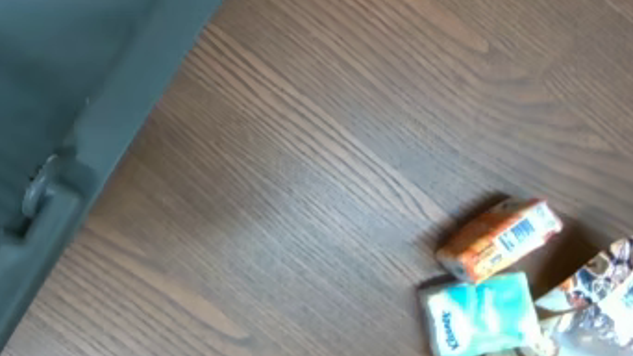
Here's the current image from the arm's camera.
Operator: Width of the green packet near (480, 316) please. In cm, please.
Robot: 4.8 centimeters
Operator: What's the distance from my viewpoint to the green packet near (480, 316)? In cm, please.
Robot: 42.5 centimeters
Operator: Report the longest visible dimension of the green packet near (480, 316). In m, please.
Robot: 0.077 meters
